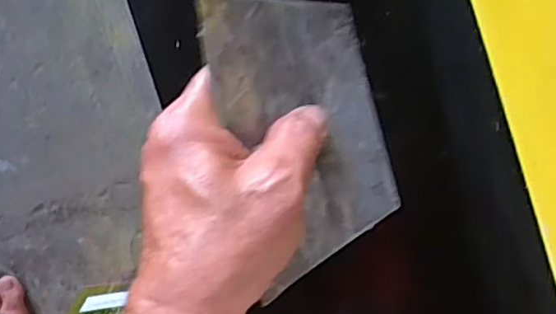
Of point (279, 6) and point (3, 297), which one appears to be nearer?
point (279, 6)

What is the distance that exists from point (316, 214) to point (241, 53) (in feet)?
0.296

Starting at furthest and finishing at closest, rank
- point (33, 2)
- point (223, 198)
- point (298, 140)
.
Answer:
point (33, 2) → point (298, 140) → point (223, 198)

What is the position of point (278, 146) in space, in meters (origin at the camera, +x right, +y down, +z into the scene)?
(0.000, -0.005, 0.277)

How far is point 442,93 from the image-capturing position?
33.7cm

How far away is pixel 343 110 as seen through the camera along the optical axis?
0.334 meters

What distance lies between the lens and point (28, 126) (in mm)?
911

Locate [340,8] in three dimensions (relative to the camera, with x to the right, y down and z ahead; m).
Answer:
(0.034, -0.080, 0.338)

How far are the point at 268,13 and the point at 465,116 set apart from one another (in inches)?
4.77

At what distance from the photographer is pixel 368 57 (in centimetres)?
34.5

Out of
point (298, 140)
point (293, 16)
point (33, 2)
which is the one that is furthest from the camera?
point (33, 2)

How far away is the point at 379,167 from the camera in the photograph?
0.346 m

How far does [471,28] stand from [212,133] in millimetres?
157

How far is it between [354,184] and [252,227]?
0.097 m

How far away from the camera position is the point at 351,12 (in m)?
0.342

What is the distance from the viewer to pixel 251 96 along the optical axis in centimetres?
29.6

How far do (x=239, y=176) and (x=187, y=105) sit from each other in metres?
0.042

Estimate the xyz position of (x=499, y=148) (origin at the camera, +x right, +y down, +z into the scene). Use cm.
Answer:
(11.9, -0.4, 33.7)

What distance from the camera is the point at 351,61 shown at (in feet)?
1.112

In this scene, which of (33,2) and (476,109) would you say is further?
(33,2)

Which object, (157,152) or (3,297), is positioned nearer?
(157,152)

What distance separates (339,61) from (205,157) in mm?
108

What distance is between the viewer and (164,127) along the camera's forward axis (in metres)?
0.270
